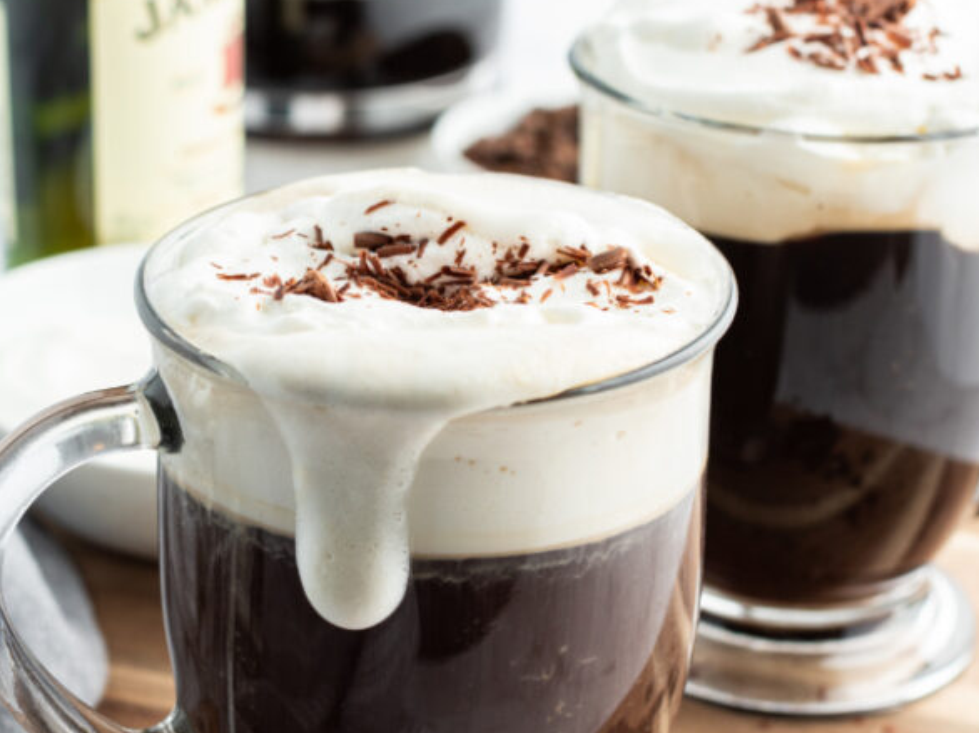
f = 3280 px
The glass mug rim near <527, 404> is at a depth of 51.7 centimeters.
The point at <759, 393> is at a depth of 63.4 centimeters.
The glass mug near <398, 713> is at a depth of 54.2 centimeters.
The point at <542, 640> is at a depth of 54.1 centimeters.
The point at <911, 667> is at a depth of 67.0 centimeters.
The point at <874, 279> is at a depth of 62.2 centimeters.
